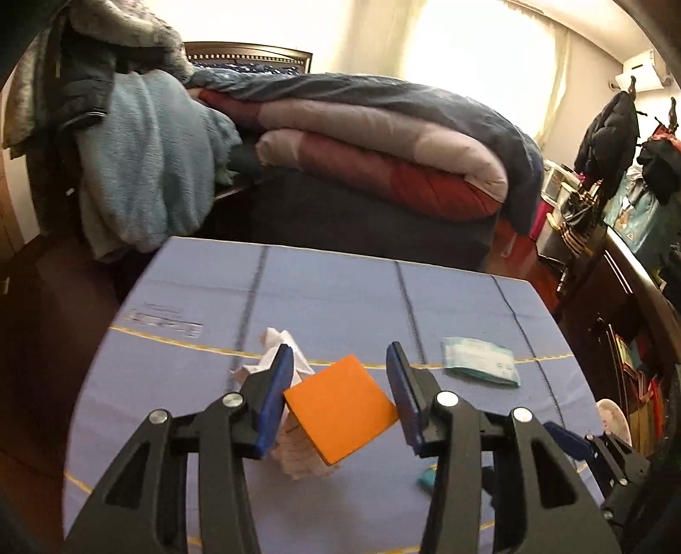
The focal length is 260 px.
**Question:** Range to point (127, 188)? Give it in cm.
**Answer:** I'd say 29.3 centimetres.

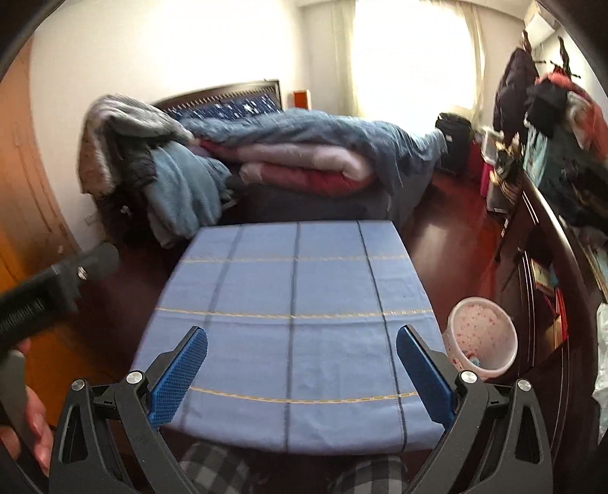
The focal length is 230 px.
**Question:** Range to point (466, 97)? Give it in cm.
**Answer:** I'd say 170.8 centimetres.

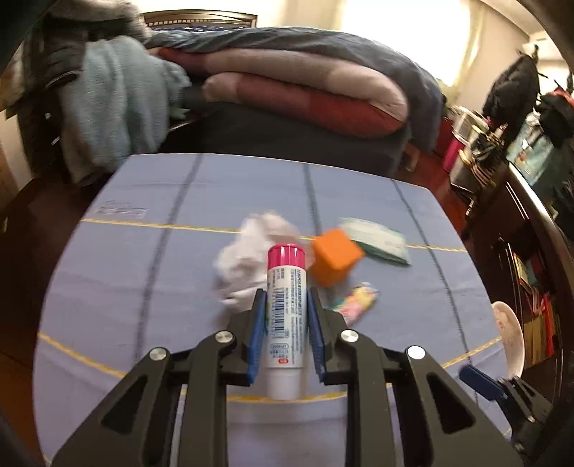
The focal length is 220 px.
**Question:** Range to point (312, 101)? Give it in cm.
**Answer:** I'd say 42.1 centimetres.

